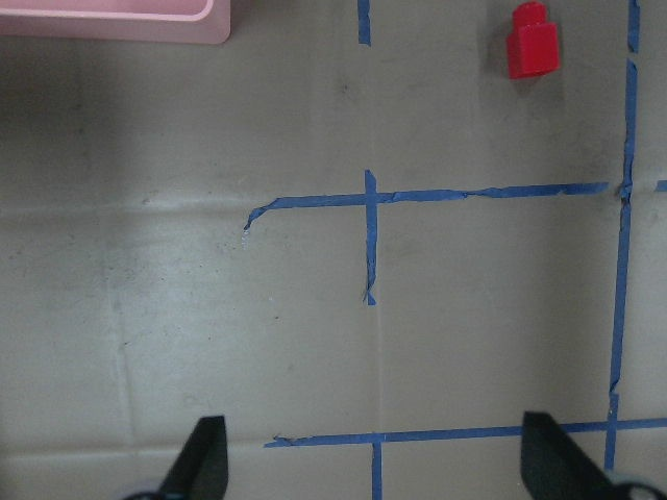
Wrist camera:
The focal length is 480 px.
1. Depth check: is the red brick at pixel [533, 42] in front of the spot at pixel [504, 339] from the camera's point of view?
yes
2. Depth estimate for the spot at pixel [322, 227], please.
45.2 cm
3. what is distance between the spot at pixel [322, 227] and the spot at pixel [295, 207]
3.1 cm
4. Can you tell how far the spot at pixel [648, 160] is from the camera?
44.6 cm
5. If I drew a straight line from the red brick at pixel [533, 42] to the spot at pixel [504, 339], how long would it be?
26.9 cm
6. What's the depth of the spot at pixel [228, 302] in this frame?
46.3 cm
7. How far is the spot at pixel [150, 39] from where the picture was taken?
41.3 cm
